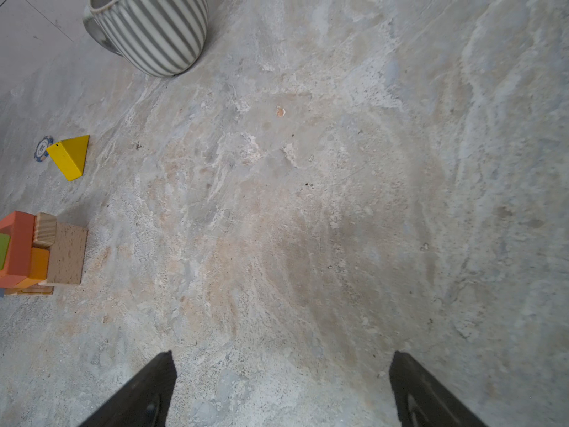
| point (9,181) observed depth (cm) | 38.8 |
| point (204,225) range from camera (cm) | 20.7 |
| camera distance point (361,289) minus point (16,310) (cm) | -13.5 |
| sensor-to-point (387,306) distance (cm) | 13.8 |
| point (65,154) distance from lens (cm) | 29.6 |
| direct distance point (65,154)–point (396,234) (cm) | 37.7 |
